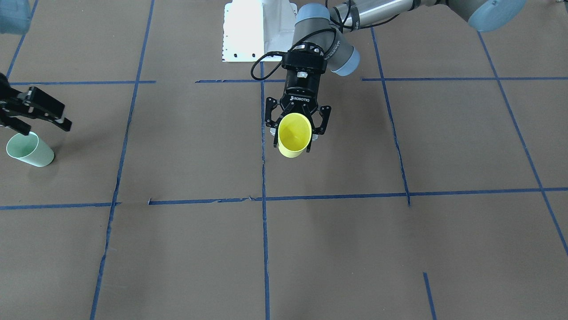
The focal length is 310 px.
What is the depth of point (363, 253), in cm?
78.8
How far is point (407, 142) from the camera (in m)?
0.927
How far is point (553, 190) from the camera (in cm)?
88.5
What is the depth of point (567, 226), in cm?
84.2
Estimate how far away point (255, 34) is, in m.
1.013
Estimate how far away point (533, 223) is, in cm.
84.3
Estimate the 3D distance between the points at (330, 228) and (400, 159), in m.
0.300
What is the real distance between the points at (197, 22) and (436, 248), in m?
1.046
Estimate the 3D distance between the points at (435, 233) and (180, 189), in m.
0.695
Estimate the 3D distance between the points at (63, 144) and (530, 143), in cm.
139.9
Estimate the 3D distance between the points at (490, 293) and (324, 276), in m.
0.412
